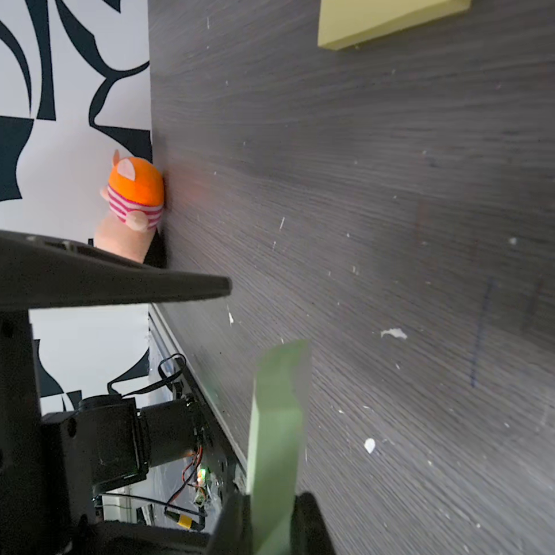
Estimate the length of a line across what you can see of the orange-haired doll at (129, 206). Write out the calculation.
Real span ≈ 8.2 cm
Opposite edges: (103, 198), (160, 217)
Apparent span = √((160 − 103)² + (217 − 198)²) = 60 px
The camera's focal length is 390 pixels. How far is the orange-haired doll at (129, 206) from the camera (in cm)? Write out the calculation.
Depth = focal length × real span / apparent span = 390 × 8.2 / 60 = 53.3 cm
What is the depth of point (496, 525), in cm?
14.4
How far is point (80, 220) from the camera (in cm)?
62.6
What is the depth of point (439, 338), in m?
0.159
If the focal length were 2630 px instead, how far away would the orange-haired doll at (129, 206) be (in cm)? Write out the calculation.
Depth = focal length × real span / apparent span = 2630 × 8.2 / 60 = 359.4 cm
